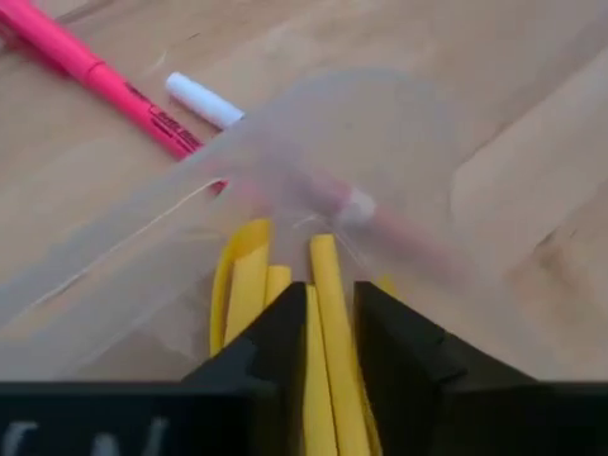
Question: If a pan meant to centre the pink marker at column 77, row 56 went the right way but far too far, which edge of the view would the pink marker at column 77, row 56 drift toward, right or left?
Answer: right

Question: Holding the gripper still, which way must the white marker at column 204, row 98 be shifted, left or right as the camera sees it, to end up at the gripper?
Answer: right

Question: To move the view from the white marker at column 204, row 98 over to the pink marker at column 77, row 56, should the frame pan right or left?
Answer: left

